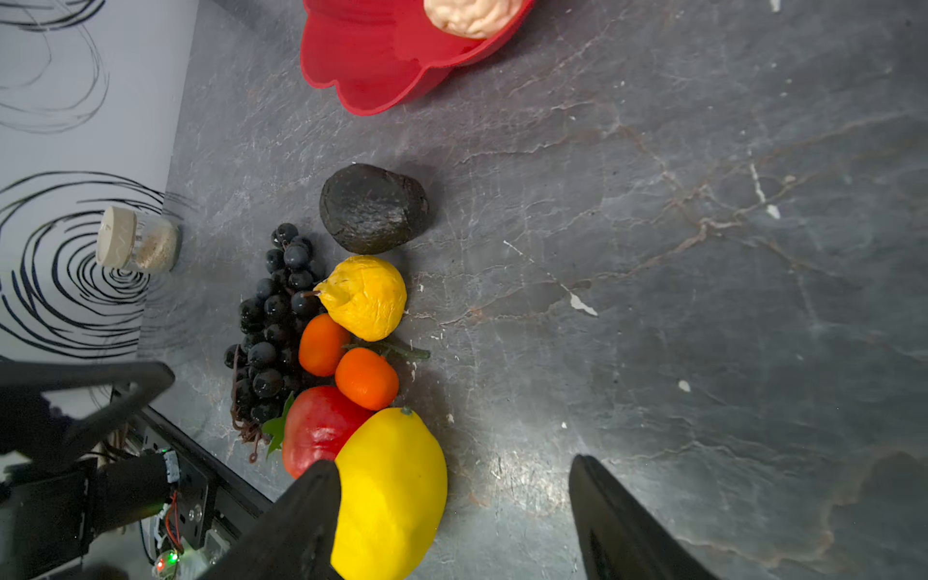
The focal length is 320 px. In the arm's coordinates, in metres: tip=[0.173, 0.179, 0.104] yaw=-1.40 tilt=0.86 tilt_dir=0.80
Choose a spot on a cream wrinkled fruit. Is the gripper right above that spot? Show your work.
Cream wrinkled fruit: pixel (471, 19)
Where the gripper would land: (550, 418)
Gap right in the image ≈ -0.017 m
Gap up in the image ≈ 0.206 m
Image right, in the arm's axes = (cos(yaw), sin(yaw)) = (cos(-1.40), sin(-1.40)) = (0.170, -0.985)
Image up, in the arm's axes = (-sin(yaw), cos(yaw)) = (0.985, 0.170)
Move = gap right · image right + gap up · image up = -0.017 · (0.170, -0.985) + 0.206 · (0.985, 0.170) = (0.200, 0.052) m
Goal = tip + move = (0.173, 0.179) + (0.200, 0.052) = (0.373, 0.231) m
Length of the move = √(0.200² + 0.052²) = 0.207 m
Lined up (within 0.02 m)? 0.207 ≥ 0.02, so no
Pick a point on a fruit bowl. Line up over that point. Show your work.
Fruit bowl: pixel (375, 51)
Where the gripper would land: (550, 418)
Gap right in the image ≈ -0.126 m
Gap up in the image ≈ 0.269 m
Image right, in the arm's axes = (cos(yaw), sin(yaw)) = (cos(-1.40), sin(-1.40)) = (0.170, -0.985)
Image up, in the arm's axes = (-sin(yaw), cos(yaw)) = (0.985, 0.170)
Move = gap right · image right + gap up · image up = -0.126 · (0.170, -0.985) + 0.269 · (0.985, 0.170) = (0.244, 0.170) m
Goal = tip + move = (0.173, 0.179) + (0.244, 0.170) = (0.417, 0.349) m
Length of the move = √(0.244² + 0.170²) = 0.297 m
Lined up before the move (within 0.02 m)? 0.297 ≥ 0.02, so no
